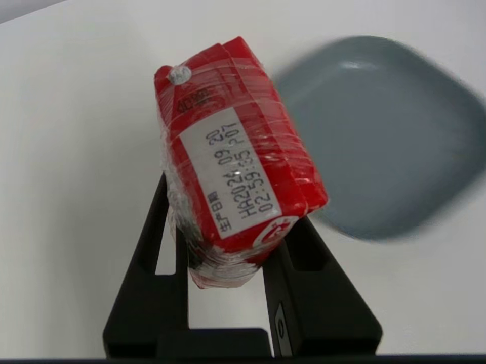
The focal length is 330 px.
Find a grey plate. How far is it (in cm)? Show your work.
Location: (393, 124)
Edges: (362, 36), (422, 222)
Size in pixels = √((422 - 362)² + (222 - 36)²) = 195 px
True size ≈ 14.0 cm
Distance = focal length · true size / size in pixels = 330 · 14.0 / 195 = 23.7 cm
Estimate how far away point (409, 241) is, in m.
0.204
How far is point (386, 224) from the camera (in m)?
0.209
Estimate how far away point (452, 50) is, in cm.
25.3
